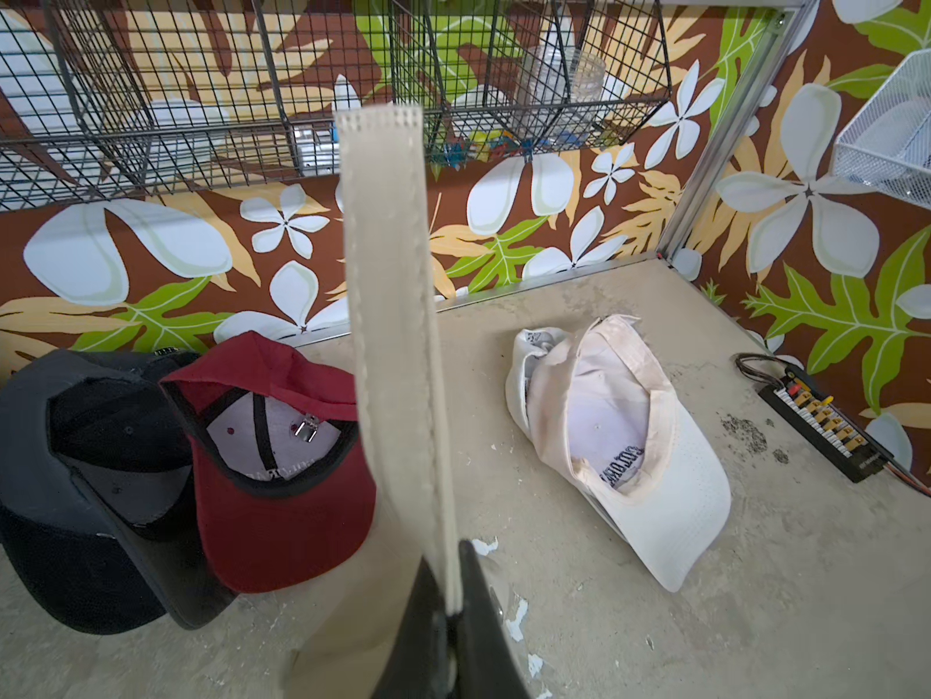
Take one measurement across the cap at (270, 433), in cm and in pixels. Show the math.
Real size: about 23.5 cm
Edges: (244, 333), (309, 578)
Size in the image = sqrt((309 - 244)^2 + (578 - 333)^2) = 253 px
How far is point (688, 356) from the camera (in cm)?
60.1
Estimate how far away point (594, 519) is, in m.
0.431
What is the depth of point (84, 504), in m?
0.266
